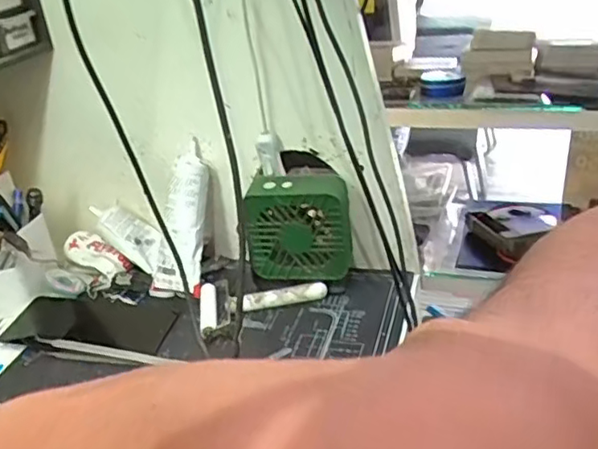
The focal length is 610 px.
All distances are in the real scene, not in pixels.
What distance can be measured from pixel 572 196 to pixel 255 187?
757 mm

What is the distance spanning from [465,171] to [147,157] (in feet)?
5.006

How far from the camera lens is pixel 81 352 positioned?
0.553 meters

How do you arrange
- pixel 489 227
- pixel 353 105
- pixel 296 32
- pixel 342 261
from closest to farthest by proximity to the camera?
pixel 353 105 < pixel 296 32 < pixel 342 261 < pixel 489 227

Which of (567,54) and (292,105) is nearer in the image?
(292,105)

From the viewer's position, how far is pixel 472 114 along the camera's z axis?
76.9cm

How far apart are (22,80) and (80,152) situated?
3.67 inches

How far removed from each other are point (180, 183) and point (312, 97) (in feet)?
0.518

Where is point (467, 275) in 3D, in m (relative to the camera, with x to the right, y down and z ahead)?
(0.248, 0.075, 0.905)

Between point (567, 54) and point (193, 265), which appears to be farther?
point (567, 54)

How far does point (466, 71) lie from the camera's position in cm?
91.3

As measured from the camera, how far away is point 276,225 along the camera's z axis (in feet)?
1.893

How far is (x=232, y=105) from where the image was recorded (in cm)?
59.0

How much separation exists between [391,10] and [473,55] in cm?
27.8

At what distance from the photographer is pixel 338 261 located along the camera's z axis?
22.91 inches

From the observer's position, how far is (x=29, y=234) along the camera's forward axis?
25.16 inches

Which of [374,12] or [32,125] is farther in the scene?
[374,12]

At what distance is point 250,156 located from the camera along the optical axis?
60.4 centimetres

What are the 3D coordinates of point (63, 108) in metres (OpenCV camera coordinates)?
(-0.249, -0.123, 0.650)

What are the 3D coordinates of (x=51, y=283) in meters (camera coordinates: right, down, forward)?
(-0.255, 0.061, 0.634)

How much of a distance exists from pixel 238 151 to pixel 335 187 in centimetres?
11.1

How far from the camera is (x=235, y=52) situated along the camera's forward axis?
556 mm

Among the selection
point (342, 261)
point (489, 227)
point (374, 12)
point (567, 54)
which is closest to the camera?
point (342, 261)
